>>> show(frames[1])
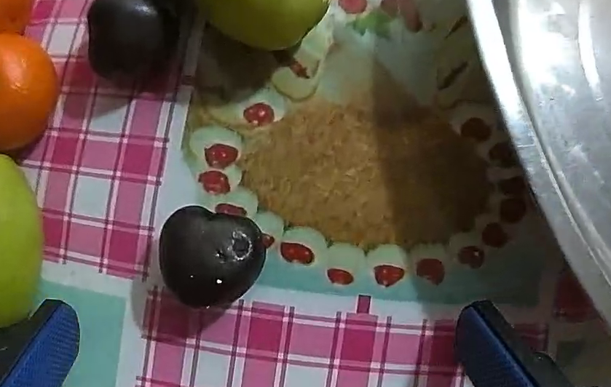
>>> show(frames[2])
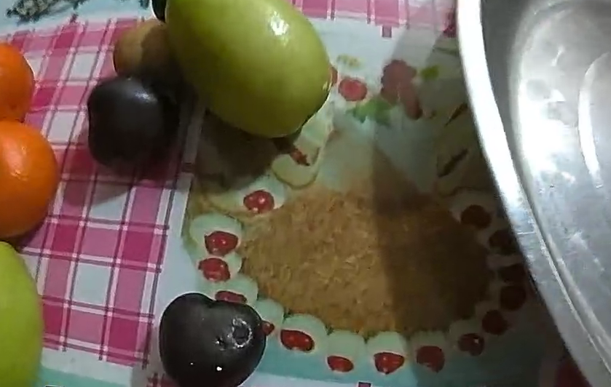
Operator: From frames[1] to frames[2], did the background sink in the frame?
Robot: Yes.
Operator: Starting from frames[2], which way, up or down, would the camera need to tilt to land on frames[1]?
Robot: Down.
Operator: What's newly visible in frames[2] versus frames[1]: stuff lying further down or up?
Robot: Up.
